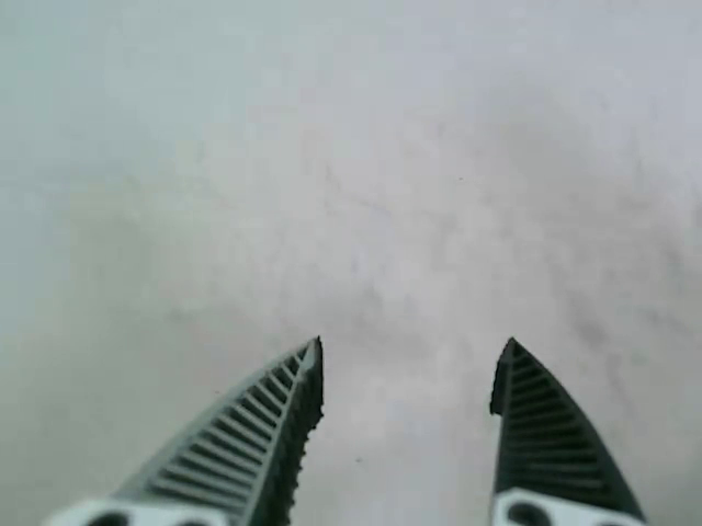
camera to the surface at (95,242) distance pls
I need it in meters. 0.217 meters
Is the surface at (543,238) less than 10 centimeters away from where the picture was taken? no
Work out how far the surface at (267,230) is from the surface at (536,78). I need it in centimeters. 13.6 centimeters
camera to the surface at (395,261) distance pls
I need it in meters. 0.199 meters
